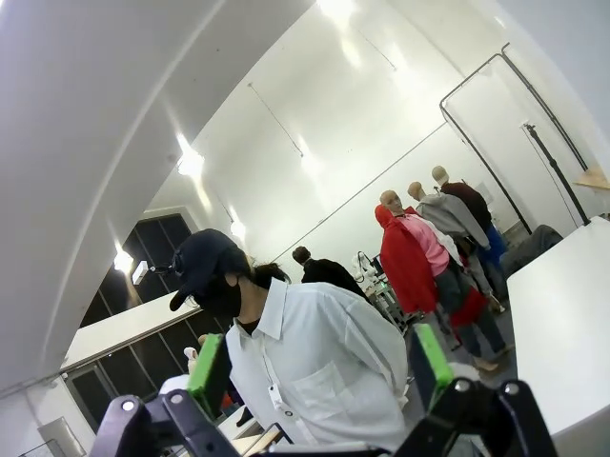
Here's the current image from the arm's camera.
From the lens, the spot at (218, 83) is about 1.77 m away.
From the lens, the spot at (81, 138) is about 1.40 m away.
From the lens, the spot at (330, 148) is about 5.98 m away.
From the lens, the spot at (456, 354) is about 2.91 m away.
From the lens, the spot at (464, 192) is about 3.17 m away.
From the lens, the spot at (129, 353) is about 6.01 m away.
